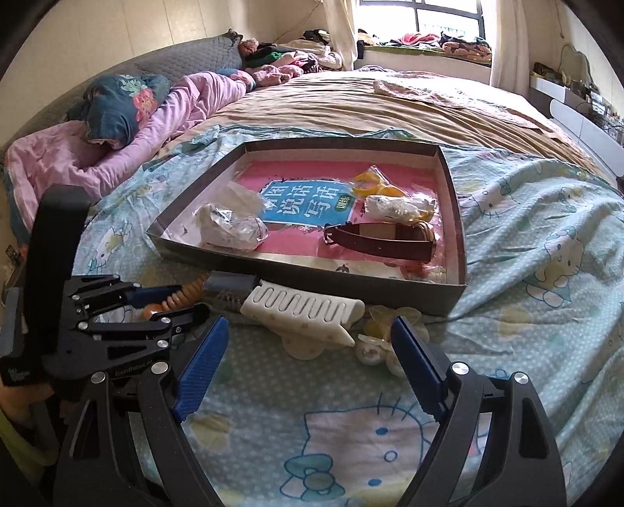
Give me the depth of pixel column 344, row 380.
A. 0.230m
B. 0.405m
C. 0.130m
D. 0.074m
C
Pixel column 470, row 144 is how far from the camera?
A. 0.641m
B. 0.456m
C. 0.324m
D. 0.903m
C
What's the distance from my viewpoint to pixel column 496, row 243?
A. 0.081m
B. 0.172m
B
